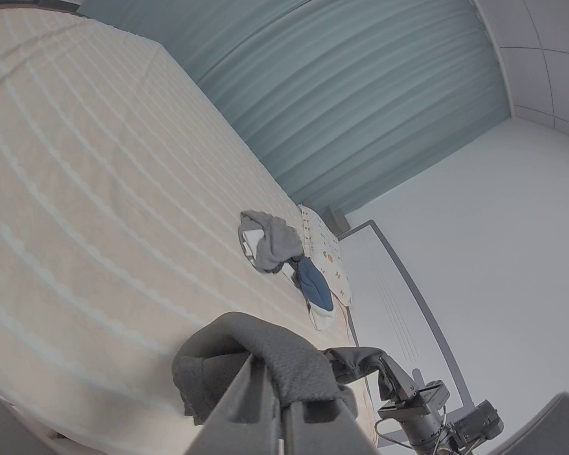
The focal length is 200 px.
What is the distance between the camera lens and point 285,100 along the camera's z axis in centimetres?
139.8

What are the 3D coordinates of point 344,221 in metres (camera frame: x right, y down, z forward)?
(0.555, -0.057, 1.848)

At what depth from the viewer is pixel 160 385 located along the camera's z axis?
209 millimetres

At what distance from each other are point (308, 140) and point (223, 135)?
797 mm

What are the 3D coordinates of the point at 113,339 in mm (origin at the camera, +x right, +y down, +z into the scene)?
(-225, 146, 194)

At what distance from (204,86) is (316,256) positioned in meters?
1.459

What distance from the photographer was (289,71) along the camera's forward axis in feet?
4.214

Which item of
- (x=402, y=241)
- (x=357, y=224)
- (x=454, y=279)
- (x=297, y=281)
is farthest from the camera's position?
(x=357, y=224)

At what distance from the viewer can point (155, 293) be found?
289mm

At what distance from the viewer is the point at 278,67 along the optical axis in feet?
4.147

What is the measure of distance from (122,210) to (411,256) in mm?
1447

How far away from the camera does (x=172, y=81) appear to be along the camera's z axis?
77.8 cm

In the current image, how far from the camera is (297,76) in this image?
1303 millimetres

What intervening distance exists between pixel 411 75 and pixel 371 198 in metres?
1.138

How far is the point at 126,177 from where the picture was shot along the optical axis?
34.3 centimetres

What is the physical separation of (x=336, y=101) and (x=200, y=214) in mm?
1437

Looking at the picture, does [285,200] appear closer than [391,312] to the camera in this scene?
No

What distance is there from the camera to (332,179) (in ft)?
5.779

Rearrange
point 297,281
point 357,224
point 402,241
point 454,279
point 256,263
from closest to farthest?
point 256,263, point 297,281, point 454,279, point 402,241, point 357,224

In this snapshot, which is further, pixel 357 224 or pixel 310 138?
pixel 357 224

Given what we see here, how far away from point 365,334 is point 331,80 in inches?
67.72

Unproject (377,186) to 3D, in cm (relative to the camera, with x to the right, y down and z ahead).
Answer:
(86.6, -38.7, 180.3)
